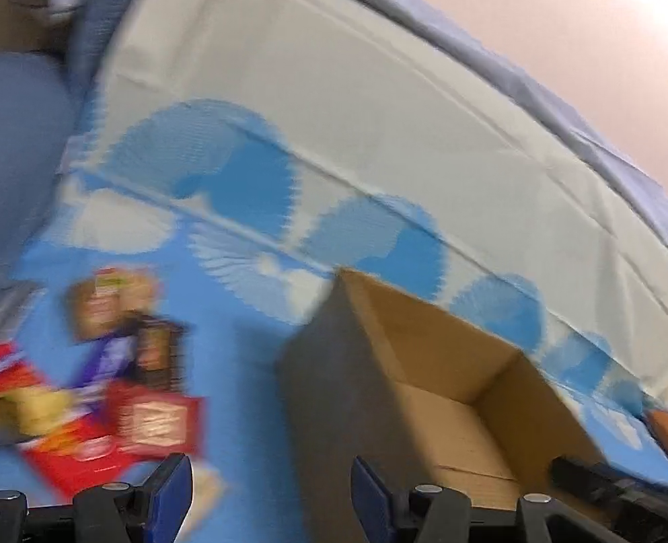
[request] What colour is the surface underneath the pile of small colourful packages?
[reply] Mostly blue
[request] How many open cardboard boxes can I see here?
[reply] Just one
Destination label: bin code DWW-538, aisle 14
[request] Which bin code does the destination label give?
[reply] DWW-538
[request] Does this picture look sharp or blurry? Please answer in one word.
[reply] Blurry
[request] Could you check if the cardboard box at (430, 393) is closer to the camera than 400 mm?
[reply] No.
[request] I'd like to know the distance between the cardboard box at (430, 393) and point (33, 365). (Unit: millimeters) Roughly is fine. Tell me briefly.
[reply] approx 437 mm
